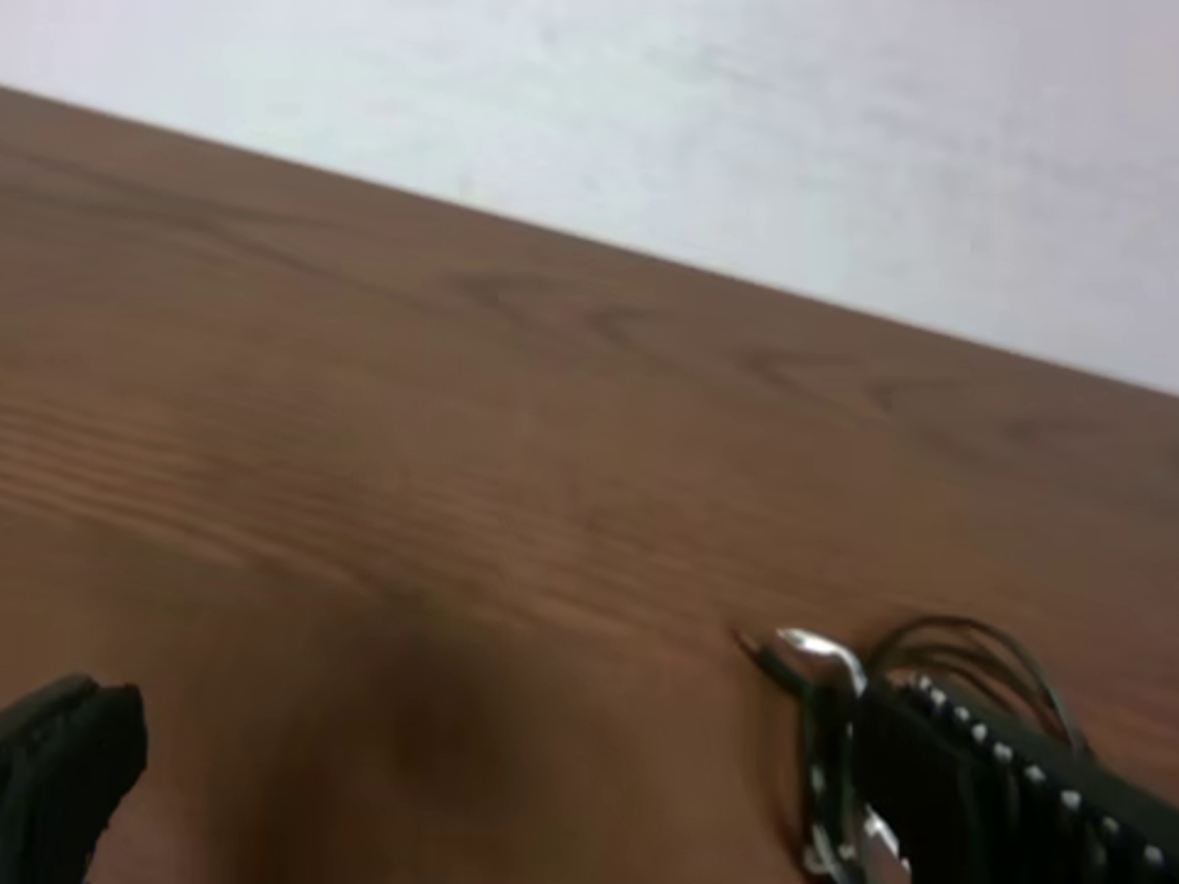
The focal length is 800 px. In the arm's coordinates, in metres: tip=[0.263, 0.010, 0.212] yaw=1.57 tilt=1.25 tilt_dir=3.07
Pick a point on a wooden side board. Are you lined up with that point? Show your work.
Wooden side board: at (212, 426)
Spot straight below the gripper: below the image
Gap right in the image ≈ -0.102 m
Gap up in the image ≈ 0.248 m
Image right, in the arm's axes = (cos(yaw), sin(yaw)) = (cos(1.57), sin(1.57)) = (0.001, 1.000)
Image up, in the arm's axes = (-sin(yaw), cos(yaw)) = (-1.000, 0.001)
Move = gap right × image right + gap up × image up = -0.102 × (0.001, 1.000) + 0.248 × (-1.000, 0.001) = (-0.248, -0.102) m
Goal = tip + move = (0.263, 0.010) + (-0.248, -0.102) = (0.015, -0.092) m
Length of the move = √((-0.248)² + (-0.102)²) = 0.268 m
Lined up (within 0.02 m)? 0.268 ≥ 0.02, so no
